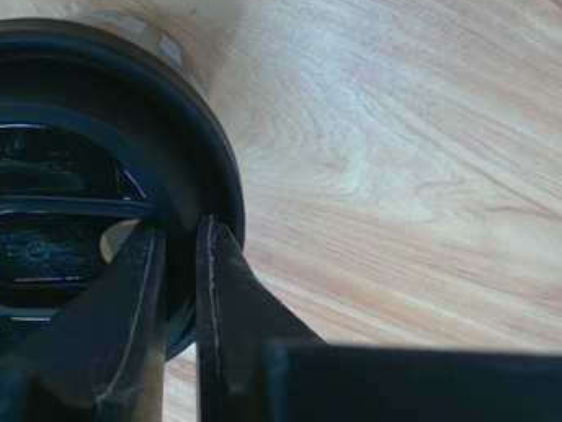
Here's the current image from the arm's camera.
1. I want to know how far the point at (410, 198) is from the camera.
approx. 0.268m
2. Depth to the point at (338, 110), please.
approx. 0.252m
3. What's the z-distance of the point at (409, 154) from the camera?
approx. 0.260m
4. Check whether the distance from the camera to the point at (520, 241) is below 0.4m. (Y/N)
Y
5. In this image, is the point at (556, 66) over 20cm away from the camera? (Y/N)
Y
